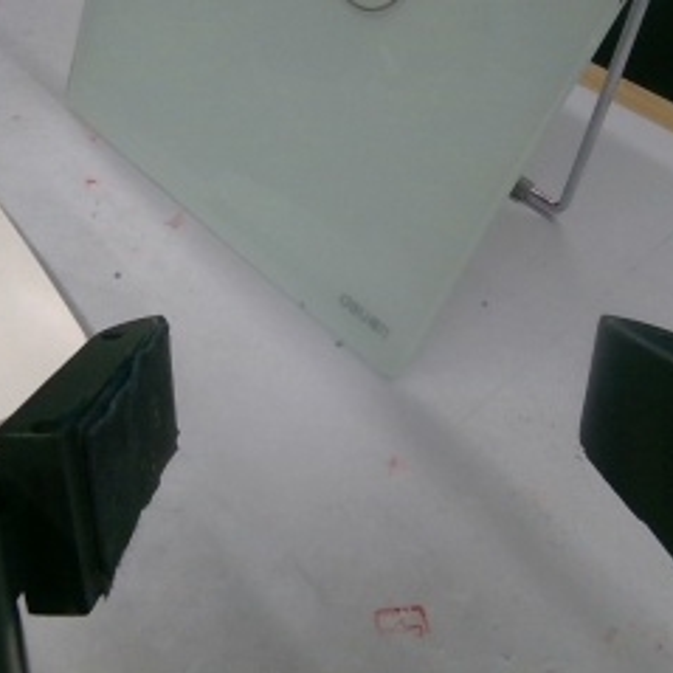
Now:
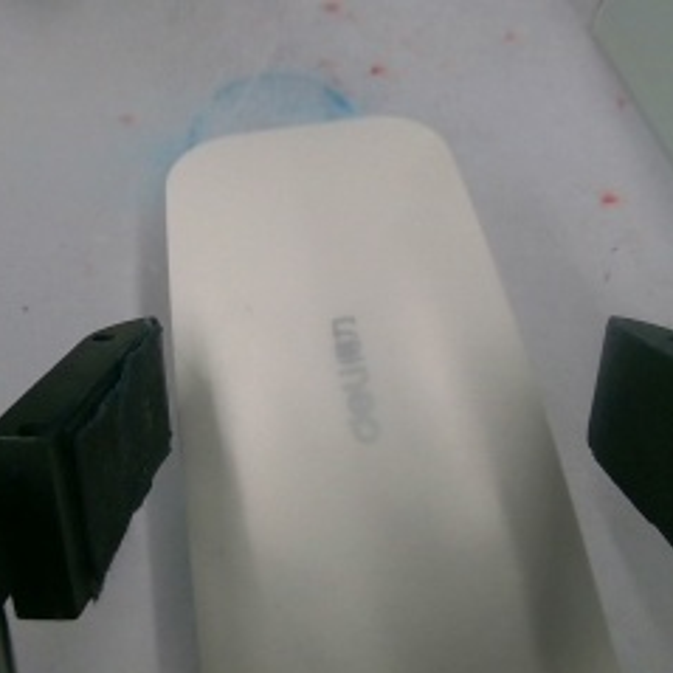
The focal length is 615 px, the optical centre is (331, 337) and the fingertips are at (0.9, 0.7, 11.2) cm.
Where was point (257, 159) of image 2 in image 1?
out of view
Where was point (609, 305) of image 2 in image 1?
[98, 228]
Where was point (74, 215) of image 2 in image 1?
out of view
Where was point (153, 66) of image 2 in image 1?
out of view
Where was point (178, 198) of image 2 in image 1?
out of view
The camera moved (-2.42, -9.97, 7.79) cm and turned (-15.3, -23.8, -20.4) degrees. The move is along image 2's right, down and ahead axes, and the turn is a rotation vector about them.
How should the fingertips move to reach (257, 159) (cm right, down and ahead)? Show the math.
In image 1: out of view, so can't triangulate
Estimated depth: about 12.2 cm
Right of the camera = (x - centre x) * depth / focal length = (257 - 331) * 12.2 / 615 = -1.5 cm
Down from the camera = (y - centre y) * depth / focal length = (159 - 337) * 12.2 / 615 = -3.5 cm
Offset = (right, down, depth) - fingertips = (-1.5, -3.5, 12.2) - (0.9, 0.7, 11.2) = (-2.4, -4.2, 1.0) cm
Between the fingers? no
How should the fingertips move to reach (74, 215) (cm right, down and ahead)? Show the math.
In image 1: out of view, so can't triangulate
Estimated depth: about 15.3 cm
Right of the camera = (x - centre x) * depth / focal length = (74 - 331) * 15.3 / 615 = -6.4 cm
Down from the camera = (y - centre y) * depth / focal length = (215 - 337) * 15.3 / 615 = -3.0 cm
Offset = (right, down, depth) - fingertips = (-6.4, -3.0, 15.3) - (0.9, 0.7, 11.2) = (-7.3, -3.7, 4.1) cm
Between the fingers? no
